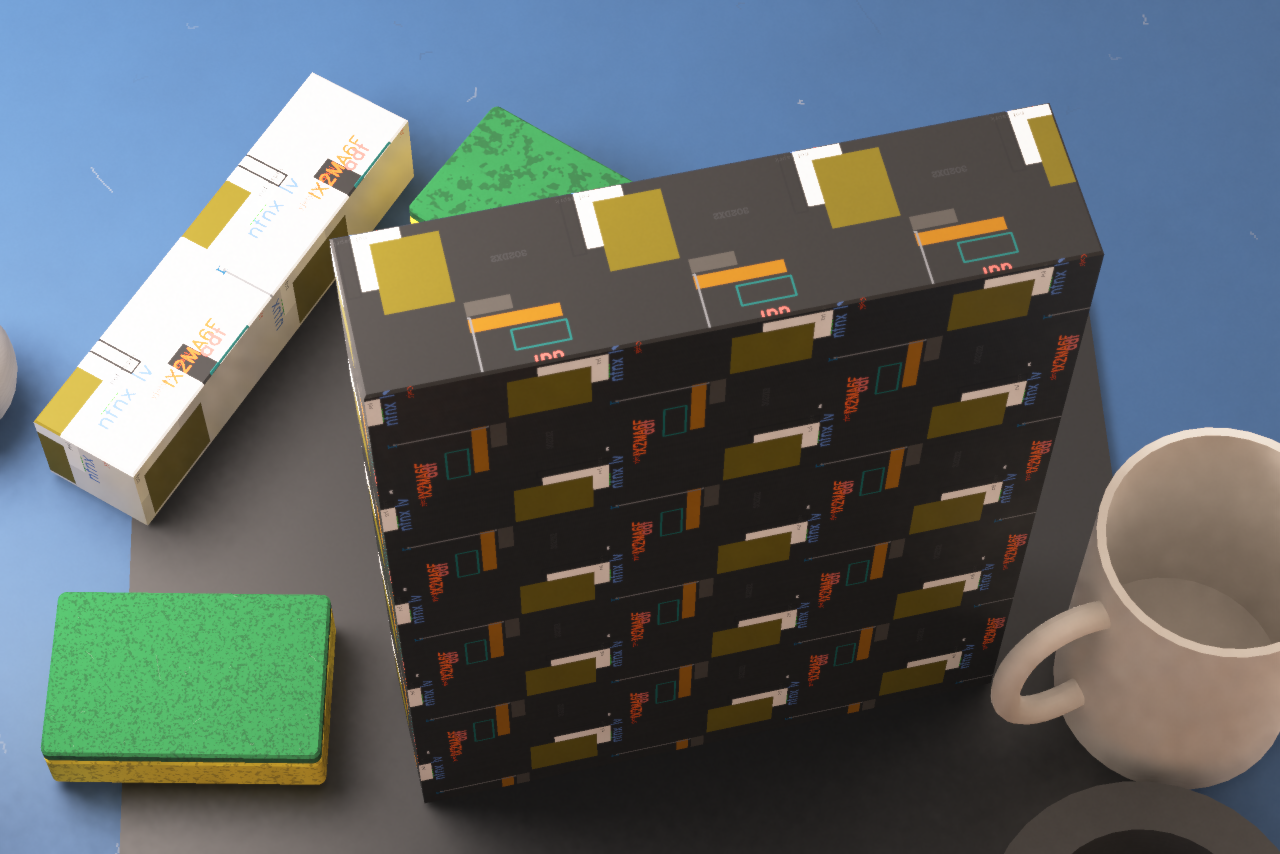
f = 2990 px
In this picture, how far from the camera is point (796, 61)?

121.4 cm

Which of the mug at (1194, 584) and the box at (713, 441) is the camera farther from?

the mug

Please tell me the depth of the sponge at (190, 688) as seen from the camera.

104.6 cm

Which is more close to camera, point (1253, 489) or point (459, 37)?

point (1253, 489)

